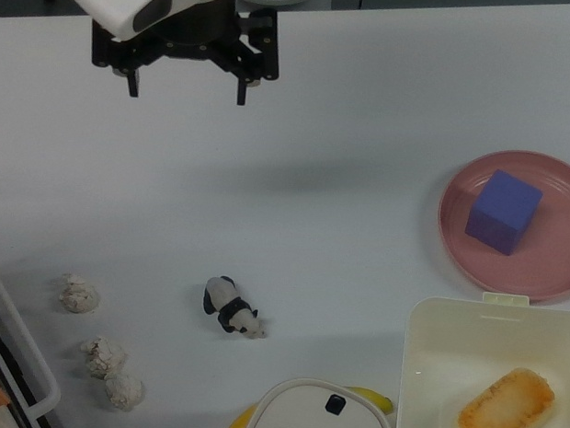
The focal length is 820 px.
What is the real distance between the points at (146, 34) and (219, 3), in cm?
8.5
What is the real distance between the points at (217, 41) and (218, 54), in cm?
1.0
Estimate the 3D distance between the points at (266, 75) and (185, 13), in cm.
12.1
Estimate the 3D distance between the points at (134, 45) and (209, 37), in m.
0.089
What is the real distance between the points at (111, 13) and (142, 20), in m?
0.024
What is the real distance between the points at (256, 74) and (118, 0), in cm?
19.0
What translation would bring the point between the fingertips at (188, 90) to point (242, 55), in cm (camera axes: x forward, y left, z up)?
-3.4, -5.3, 2.0
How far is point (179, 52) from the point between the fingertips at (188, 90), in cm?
7.0
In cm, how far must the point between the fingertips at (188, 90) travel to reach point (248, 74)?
7.3
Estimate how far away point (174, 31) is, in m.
0.598
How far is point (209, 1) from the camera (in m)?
0.577
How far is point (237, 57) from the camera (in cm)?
67.7
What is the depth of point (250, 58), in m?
0.694
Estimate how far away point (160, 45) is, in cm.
64.0
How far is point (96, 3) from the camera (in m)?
0.523
